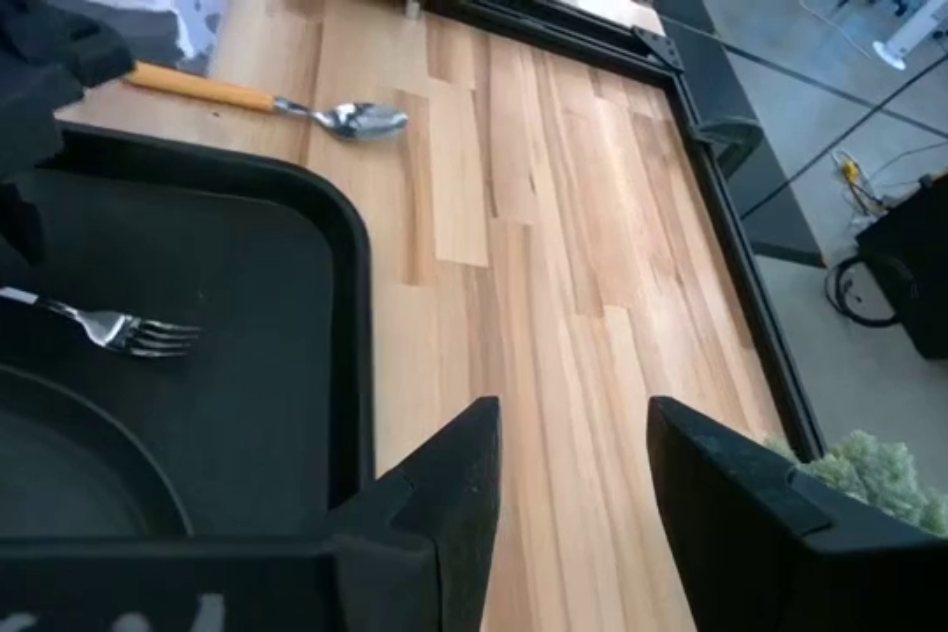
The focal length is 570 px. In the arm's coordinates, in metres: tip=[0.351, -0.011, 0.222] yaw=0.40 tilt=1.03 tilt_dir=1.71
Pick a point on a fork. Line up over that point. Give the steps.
Fork: pixel (129, 334)
Going straight down, the gripper lands at: (363, 605)
Offset right in the picture ≈ -0.148 m
Offset up in the picture ≈ 0.121 m
Picture right, in the arm's axes = (cos(yaw), sin(yaw)) = (cos(0.40), sin(0.40)) = (0.921, 0.389)
Picture up, in the arm's axes = (-sin(yaw), cos(yaw)) = (-0.389, 0.921)
Move = offset right × picture right + offset up × picture up = -0.148 × (0.921, 0.389) + 0.121 × (-0.389, 0.921) = (-0.183, 0.054) m
Goal = tip + move = (0.351, -0.011) + (-0.183, 0.054) = (0.168, 0.043) m
Distance to move = √((-0.183)² + 0.054²) = 0.191 m
Lined up to begin with (within 0.02 m)? 0.191 ≥ 0.02, so no
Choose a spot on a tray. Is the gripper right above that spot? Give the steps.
Tray: pixel (202, 236)
Going straight down, the gripper lands at: (363, 605)
Offset right in the picture ≈ -0.135 m
Offset up in the picture ≈ 0.198 m
Picture right, in the arm's axes = (cos(yaw), sin(yaw)) = (cos(0.40), sin(0.40)) = (0.921, 0.389)
Picture up, in the arm's axes = (-sin(yaw), cos(yaw)) = (-0.389, 0.921)
Move = offset right × picture right + offset up × picture up = -0.135 × (0.921, 0.389) + 0.198 × (-0.389, 0.921) = (-0.201, 0.130) m
Goal = tip + move = (0.351, -0.011) + (-0.201, 0.130) = (0.150, 0.119) m
Distance to move = √((-0.201)² + 0.130²) = 0.239 m
Lined up (within 0.02 m)? 0.239 ≥ 0.02, so no
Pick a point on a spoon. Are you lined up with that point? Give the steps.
Spoon: pixel (362, 122)
Going straight down, the gripper lands at: (363, 605)
Offset right in the picture ≈ -0.062 m
Offset up in the picture ≈ 0.343 m
Picture right, in the arm's axes = (cos(yaw), sin(yaw)) = (cos(0.40), sin(0.40)) = (0.921, 0.389)
Picture up, in the arm's axes = (-sin(yaw), cos(yaw)) = (-0.389, 0.921)
Move = offset right × picture right + offset up × picture up = -0.062 × (0.921, 0.389) + 0.343 × (-0.389, 0.921) = (-0.191, 0.292) m
Goal = tip + move = (0.351, -0.011) + (-0.191, 0.292) = (0.160, 0.281) m
Distance to move = √((-0.191)² + 0.292²) = 0.349 m
Lined up (within 0.02 m)? 0.349 ≥ 0.02, so no
